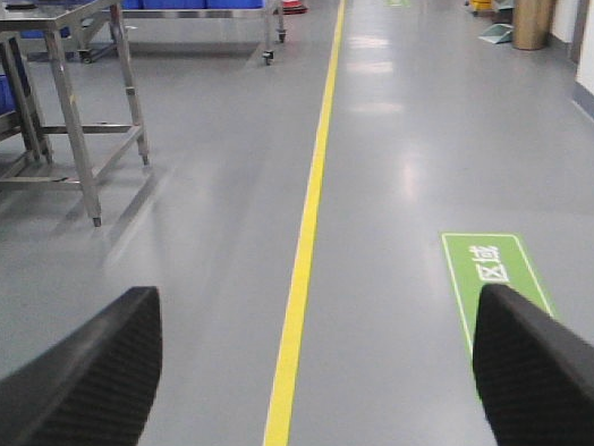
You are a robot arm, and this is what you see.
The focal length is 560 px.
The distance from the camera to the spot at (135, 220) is 2.240 m.
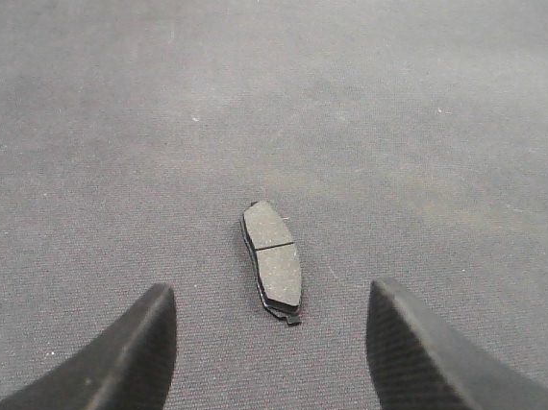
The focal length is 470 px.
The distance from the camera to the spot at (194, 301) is 0.344 m.
